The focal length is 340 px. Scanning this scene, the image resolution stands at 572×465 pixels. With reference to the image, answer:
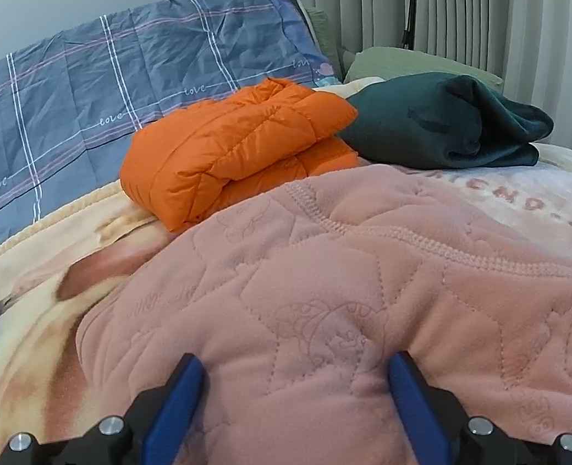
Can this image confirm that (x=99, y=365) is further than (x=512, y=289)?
Yes

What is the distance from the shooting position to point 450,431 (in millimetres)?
67

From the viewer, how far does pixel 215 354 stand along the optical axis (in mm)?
114

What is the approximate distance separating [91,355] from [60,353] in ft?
0.331

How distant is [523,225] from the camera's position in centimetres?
27.8

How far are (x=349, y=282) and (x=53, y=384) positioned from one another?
0.228 metres

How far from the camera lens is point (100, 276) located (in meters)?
0.285

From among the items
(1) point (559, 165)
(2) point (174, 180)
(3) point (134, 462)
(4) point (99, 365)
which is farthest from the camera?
(1) point (559, 165)

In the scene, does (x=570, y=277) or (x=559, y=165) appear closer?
(x=570, y=277)

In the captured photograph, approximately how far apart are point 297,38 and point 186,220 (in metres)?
1.041

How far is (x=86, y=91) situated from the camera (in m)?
0.783

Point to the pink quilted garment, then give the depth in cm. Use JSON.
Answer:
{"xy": [348, 343], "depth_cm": 11.0}

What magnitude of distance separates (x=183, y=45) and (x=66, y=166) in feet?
1.656

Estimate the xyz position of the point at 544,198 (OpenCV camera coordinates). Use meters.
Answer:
(0.294, -0.050, 0.307)

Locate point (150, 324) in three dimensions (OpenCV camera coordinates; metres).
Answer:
(-0.060, 0.039, 0.137)

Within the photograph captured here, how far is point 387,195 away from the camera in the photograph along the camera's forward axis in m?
0.167

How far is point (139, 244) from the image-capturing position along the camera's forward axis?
321 mm

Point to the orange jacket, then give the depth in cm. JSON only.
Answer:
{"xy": [238, 151], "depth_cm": 31.1}

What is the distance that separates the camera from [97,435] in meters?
0.063
